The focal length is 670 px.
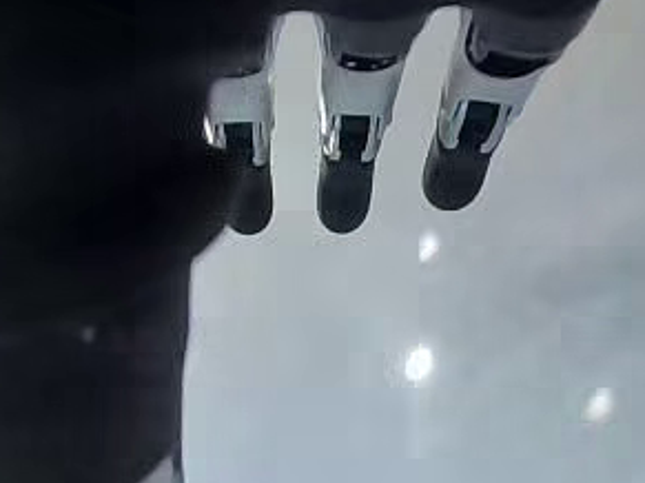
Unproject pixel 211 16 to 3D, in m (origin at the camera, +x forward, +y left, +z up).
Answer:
(0.053, 0.008, 0.016)

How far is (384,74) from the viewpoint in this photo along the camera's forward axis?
14.4 cm

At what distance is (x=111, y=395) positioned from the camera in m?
0.055

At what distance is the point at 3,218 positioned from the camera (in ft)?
0.160

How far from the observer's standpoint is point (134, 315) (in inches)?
2.11

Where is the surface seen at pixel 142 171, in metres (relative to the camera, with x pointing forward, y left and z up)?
(0.054, 0.014, 0.005)

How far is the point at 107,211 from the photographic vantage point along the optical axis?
0.051 m

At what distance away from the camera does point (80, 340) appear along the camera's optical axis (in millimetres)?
51

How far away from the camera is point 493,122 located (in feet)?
0.486

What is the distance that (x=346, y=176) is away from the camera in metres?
0.173

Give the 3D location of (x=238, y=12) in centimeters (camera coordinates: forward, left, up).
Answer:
(5.6, 0.7, 1.7)

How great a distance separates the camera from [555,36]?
9.4 centimetres
